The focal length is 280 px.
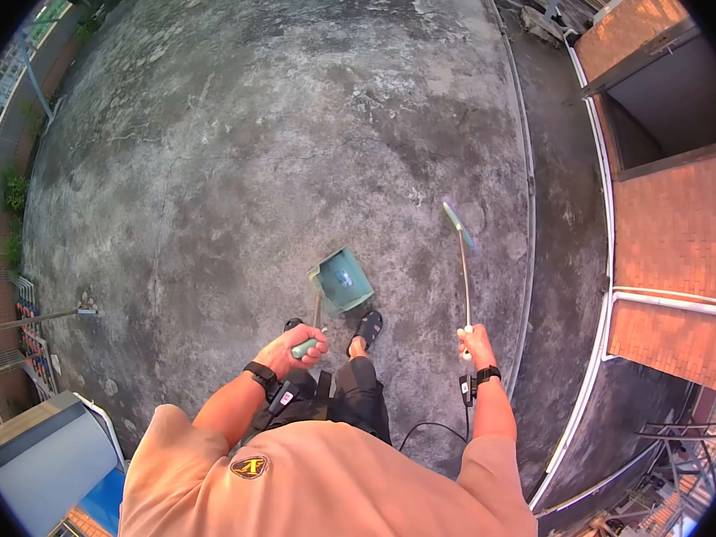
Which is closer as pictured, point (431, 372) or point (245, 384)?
point (245, 384)

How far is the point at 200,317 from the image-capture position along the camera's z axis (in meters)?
1.180

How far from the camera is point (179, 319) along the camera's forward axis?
3.842 feet

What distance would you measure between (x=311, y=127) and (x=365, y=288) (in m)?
0.820

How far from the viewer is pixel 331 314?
1.213 meters

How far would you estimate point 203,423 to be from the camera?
295 mm

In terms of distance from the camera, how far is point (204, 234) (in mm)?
1181

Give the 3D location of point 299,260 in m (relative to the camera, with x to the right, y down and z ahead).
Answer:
(-0.264, -0.038, 1.217)

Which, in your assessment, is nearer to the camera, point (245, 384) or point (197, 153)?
point (245, 384)

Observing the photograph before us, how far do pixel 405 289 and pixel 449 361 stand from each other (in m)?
0.431

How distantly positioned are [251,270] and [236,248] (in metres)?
0.127

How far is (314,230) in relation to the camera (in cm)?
121.6

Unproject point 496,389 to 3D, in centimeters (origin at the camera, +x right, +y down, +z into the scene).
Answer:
(26.4, 22.9, 43.9)

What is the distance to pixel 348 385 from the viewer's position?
2.361ft

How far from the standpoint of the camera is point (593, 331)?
127.6 centimetres

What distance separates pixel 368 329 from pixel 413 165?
2.576 ft

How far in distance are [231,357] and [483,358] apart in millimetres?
1148

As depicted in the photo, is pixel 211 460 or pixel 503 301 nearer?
pixel 211 460

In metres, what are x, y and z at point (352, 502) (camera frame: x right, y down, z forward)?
(-0.005, 0.220, 0.188)

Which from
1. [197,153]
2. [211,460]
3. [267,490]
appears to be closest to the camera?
[267,490]

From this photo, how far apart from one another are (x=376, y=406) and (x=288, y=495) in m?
0.471

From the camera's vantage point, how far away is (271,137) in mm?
1188

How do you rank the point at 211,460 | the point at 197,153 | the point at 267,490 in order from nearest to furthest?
the point at 267,490, the point at 211,460, the point at 197,153
